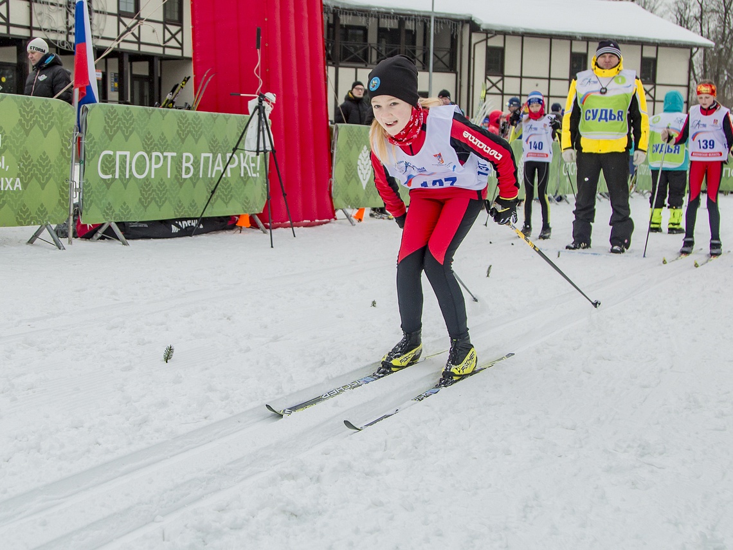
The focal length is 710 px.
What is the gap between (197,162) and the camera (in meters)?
8.14

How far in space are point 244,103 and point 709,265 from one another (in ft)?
19.0

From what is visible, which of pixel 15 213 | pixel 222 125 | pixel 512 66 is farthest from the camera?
pixel 512 66

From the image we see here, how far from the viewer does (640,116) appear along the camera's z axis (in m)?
7.46

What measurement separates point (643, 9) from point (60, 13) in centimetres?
2529

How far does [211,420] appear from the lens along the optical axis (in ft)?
9.62

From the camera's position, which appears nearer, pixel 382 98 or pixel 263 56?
pixel 382 98

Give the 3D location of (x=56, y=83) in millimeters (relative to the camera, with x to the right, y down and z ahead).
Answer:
(-3513, -2170, 8062)

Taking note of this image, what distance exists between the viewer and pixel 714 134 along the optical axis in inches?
297

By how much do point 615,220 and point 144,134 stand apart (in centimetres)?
522

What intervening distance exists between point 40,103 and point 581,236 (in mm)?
5844

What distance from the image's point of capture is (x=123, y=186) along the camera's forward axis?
735 cm

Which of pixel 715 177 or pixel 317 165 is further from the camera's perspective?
pixel 317 165

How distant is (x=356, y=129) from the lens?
34.9 feet

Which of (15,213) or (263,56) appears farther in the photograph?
(263,56)

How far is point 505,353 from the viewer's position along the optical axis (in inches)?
159

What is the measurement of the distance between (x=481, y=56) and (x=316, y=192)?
65.6 ft

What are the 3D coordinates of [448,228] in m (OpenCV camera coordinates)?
(0.41, -0.23, 3.56)

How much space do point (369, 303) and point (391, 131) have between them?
6.99 ft

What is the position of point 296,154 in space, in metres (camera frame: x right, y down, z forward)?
(-0.94, -1.62, 9.52)

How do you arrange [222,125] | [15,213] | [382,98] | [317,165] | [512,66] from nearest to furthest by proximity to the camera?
[382,98] → [15,213] → [222,125] → [317,165] → [512,66]

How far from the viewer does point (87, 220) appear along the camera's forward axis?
23.3 ft

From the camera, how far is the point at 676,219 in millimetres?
9992
